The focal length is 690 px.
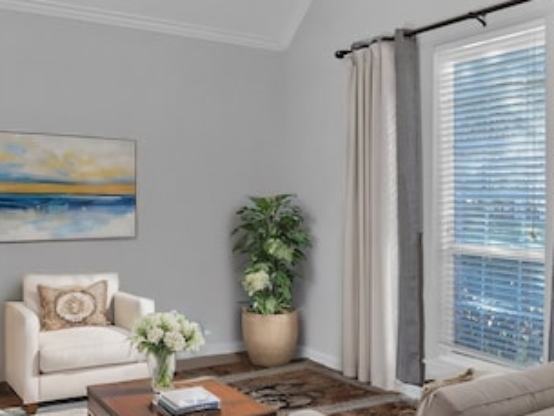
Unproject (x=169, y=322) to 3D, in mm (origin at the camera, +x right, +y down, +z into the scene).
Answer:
(-493, 529, 3218)

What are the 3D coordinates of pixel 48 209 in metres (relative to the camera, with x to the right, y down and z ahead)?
(-1.71, 0.01, 5.21)

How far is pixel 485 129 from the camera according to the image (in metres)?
4.15

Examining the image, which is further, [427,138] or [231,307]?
[231,307]

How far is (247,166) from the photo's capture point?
6096 millimetres

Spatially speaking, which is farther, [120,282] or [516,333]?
[120,282]

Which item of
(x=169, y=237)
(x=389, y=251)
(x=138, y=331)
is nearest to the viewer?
(x=138, y=331)

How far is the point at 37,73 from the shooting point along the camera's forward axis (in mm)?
5186

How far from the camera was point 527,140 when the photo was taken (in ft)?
12.8

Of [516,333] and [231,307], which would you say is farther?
[231,307]

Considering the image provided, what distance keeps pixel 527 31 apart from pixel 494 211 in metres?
1.07

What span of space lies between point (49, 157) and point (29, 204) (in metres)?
0.38

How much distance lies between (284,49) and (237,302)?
2.31m

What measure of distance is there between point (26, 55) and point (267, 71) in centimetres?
206

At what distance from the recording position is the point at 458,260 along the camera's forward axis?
4426mm

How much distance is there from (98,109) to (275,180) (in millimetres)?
1679

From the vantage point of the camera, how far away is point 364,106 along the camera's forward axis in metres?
4.90

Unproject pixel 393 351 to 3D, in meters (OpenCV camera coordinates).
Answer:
(0.82, 1.00, 4.78)

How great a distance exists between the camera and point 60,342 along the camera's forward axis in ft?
14.6

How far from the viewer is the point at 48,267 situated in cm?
524

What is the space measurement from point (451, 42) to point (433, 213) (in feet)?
3.66

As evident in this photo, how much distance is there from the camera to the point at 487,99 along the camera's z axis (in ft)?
13.5

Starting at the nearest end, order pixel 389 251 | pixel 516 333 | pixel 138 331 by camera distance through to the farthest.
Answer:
pixel 138 331 → pixel 516 333 → pixel 389 251
